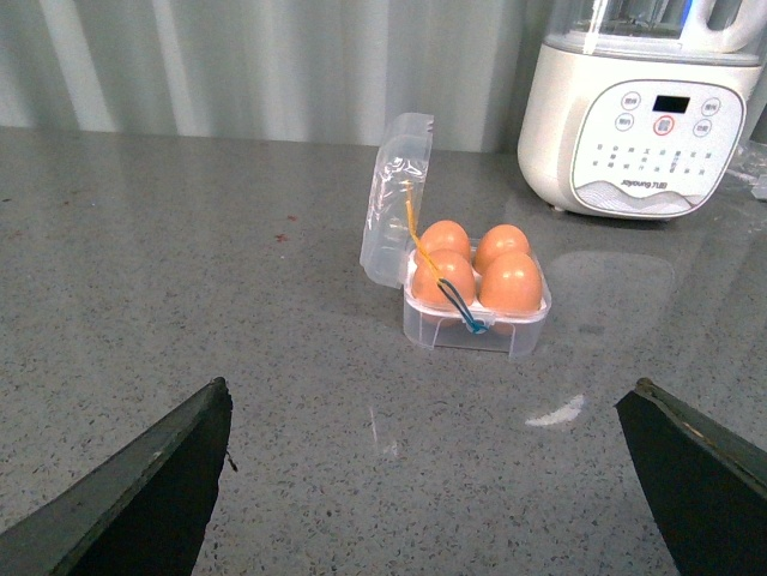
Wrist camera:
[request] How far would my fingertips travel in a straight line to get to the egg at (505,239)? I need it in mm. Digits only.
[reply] 266
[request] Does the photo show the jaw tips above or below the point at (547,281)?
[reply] below
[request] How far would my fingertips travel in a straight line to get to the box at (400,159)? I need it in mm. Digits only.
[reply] 198
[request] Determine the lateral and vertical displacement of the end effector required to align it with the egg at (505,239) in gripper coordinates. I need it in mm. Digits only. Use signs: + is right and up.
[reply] (80, -69)
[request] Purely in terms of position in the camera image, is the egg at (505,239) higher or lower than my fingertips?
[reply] higher
